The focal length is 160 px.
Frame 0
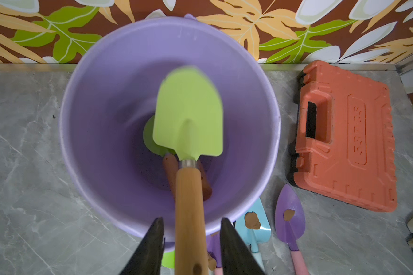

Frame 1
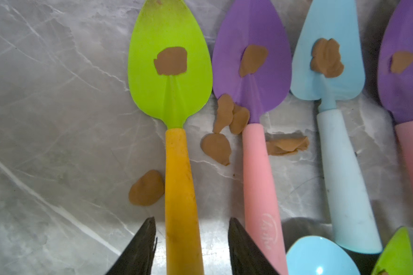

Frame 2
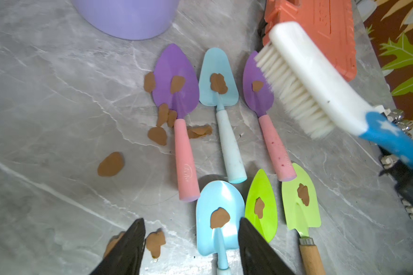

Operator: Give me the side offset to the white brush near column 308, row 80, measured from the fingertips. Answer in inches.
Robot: right: 3.1 inches
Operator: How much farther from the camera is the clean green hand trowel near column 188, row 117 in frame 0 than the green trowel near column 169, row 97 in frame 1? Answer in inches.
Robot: 0.9 inches
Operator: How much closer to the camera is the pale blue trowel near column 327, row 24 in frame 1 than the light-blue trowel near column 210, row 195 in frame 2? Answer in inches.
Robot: 2.9 inches
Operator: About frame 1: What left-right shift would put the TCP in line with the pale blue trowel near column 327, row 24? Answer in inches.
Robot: right: 4.8 inches
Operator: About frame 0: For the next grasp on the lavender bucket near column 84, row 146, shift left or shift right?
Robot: left
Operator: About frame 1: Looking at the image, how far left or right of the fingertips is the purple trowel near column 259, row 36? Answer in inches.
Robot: right: 2.4 inches
